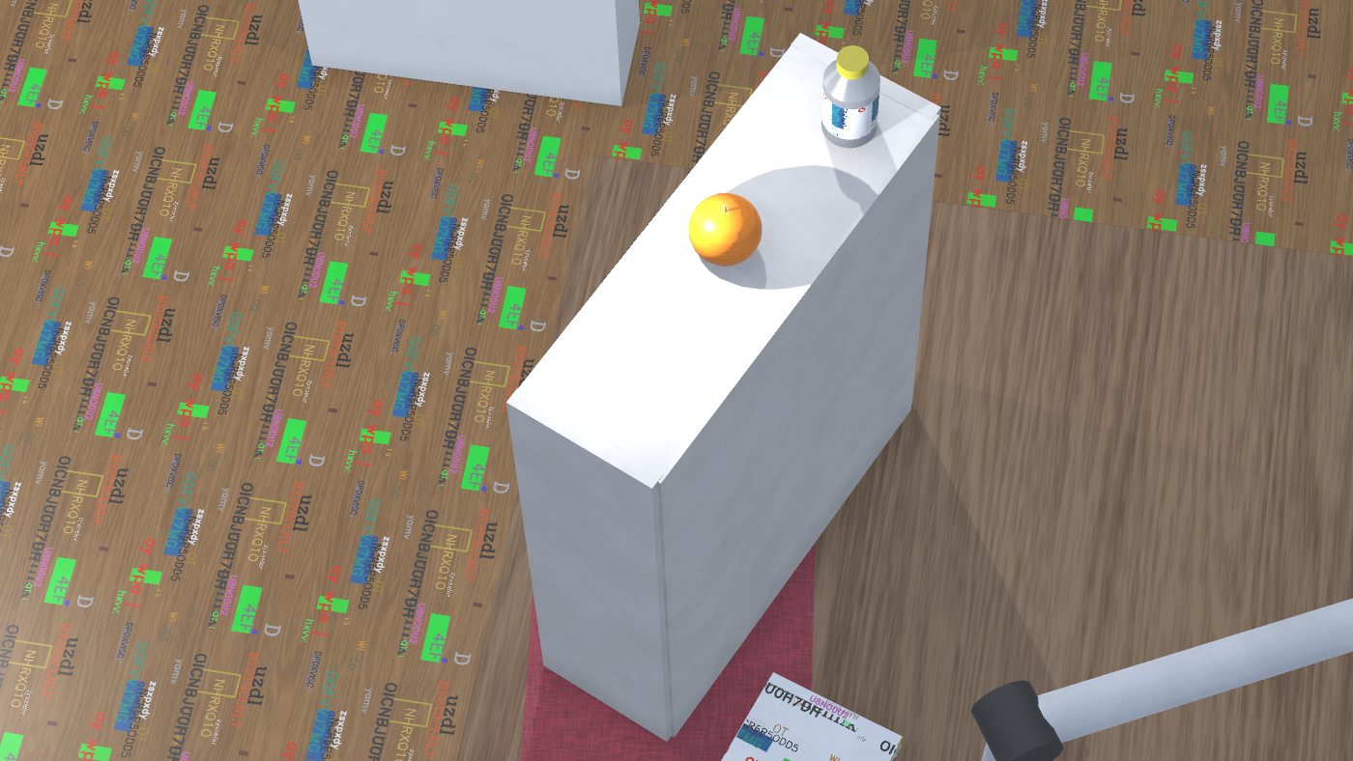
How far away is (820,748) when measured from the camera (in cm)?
324.7

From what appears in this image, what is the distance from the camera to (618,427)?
279.5cm

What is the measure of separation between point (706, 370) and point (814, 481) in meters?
0.461

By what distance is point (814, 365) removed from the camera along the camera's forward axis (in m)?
3.019

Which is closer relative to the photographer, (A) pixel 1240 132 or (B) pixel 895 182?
(B) pixel 895 182

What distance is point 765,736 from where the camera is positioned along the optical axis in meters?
3.256

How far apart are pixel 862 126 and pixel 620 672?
66.4cm

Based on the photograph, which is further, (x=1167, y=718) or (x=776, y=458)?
(x=1167, y=718)

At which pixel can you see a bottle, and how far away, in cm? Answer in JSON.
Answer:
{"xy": [850, 98], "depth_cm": 287.2}

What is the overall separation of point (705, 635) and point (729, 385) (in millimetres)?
453

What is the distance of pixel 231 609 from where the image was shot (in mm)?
4241

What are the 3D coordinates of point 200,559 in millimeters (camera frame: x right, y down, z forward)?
(-670, 252, 4281)

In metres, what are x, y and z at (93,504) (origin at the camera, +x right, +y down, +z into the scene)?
(-0.829, 0.177, 4.327)

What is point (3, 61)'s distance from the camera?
185.43 inches

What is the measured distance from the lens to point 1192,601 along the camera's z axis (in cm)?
335.1

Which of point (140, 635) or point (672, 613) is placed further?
point (140, 635)

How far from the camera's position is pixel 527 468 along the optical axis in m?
2.907

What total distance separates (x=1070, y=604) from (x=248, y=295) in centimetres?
160.5
